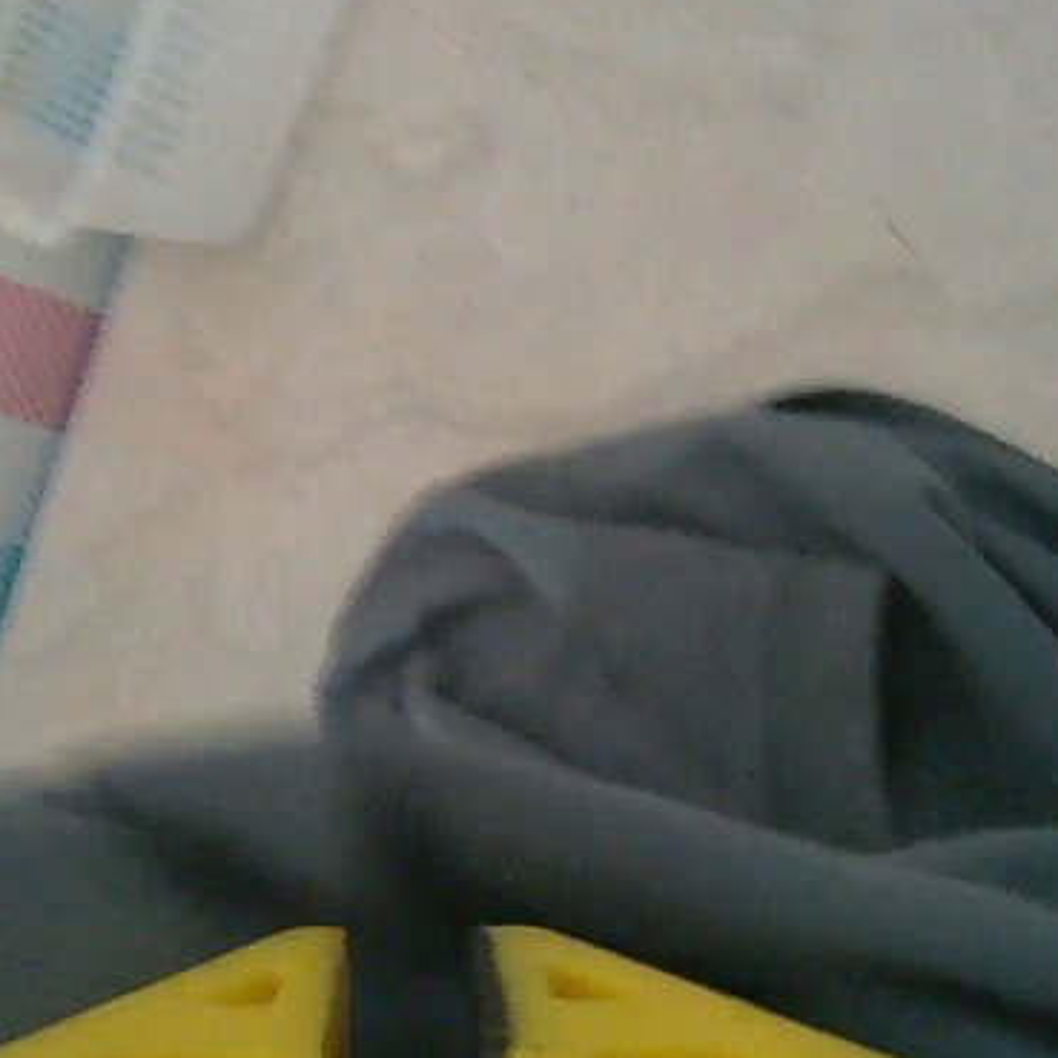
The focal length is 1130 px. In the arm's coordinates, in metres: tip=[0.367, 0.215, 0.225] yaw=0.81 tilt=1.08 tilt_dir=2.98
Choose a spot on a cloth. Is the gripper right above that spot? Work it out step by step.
Cloth: pixel (807, 703)
Where the gripper would land: (784, 983)
Offset right in the image ≈ -0.048 m, ignoring height (the point only appears right of the landing spot because of the viewpoint)
Offset up in the image ≈ 0.059 m
Image right, in the arm's axes = (cos(yaw), sin(yaw)) = (cos(0.81), sin(0.81)) = (0.689, 0.724)
Image up, in the arm's axes = (-sin(yaw), cos(yaw)) = (-0.724, 0.689)
Move = offset right × image right + offset up × image up = -0.048 × (0.689, 0.724) + 0.059 × (-0.724, 0.689) = (-0.076, 0.006) m
New position = tip + move = (0.367, 0.215) + (-0.076, 0.006) = (0.291, 0.221) m
Distance to move = √((-0.076)² + 0.006²) = 0.076 m
Lined up (within 0.02 m)? 0.076 ≥ 0.02, so no
